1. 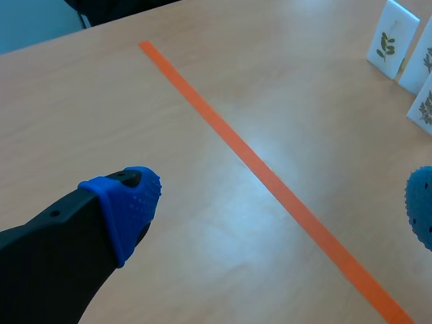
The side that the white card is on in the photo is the right.
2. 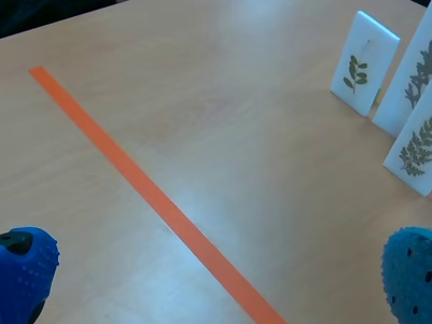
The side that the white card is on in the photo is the right.
